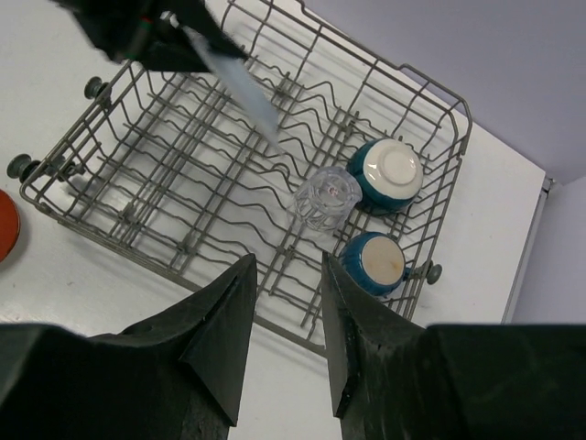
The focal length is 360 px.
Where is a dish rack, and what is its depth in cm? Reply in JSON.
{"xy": [163, 174], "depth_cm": 48.8}
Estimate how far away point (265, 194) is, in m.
0.521
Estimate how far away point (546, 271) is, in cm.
59.0
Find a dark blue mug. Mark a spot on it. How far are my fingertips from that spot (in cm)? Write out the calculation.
Where the fingertips would meet: at (286, 262), depth ≈ 14.9 cm
Dark blue mug: at (385, 165), depth ≈ 49.8 cm
Ahead = object depth − fingertip depth = 49.8 − 14.9 = 34.9 cm
Right of the fingertips ≈ 12.4 cm
Down from the fingertips ≈ -9.1 cm
Straight-line distance = √(ahead² + right² + down²) = √(34.9² + 12.4² + (-9.1)²) = 38.1 cm
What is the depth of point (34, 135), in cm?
46.8
